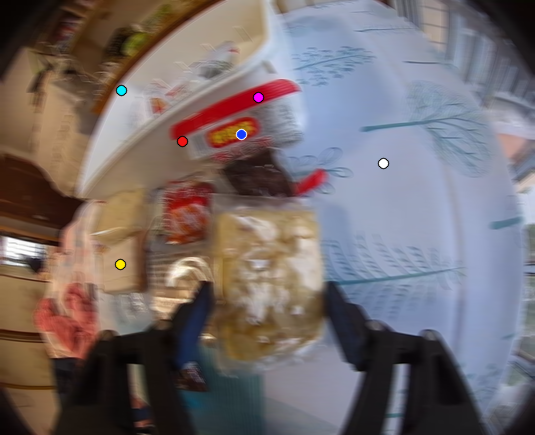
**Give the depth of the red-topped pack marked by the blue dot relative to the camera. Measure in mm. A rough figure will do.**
107mm

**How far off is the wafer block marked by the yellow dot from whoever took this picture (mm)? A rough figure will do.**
181mm

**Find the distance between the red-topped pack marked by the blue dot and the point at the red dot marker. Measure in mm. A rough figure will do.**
52mm

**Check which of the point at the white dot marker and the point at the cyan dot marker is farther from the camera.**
The point at the cyan dot marker

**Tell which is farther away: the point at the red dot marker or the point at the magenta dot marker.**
The point at the red dot marker

